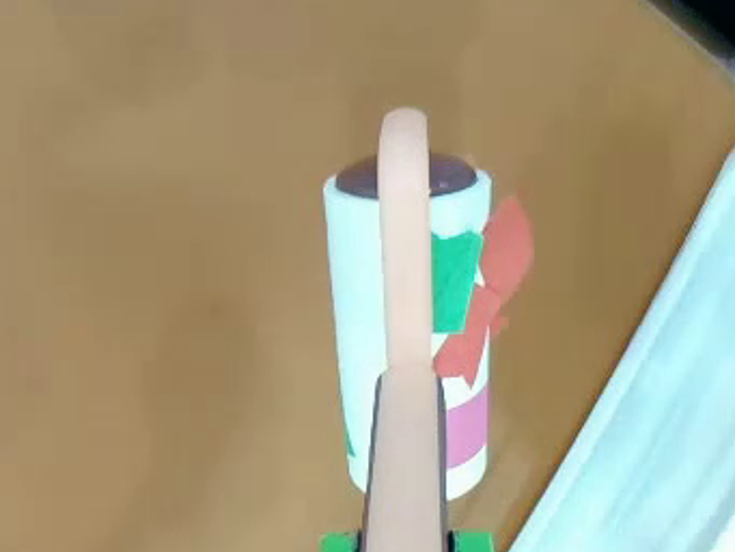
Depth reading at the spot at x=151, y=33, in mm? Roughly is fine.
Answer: 350 mm
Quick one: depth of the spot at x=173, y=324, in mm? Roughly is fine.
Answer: 386 mm
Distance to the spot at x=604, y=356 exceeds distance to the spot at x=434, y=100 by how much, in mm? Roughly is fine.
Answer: 63 mm
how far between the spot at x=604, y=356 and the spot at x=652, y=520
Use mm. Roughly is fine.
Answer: 128 mm
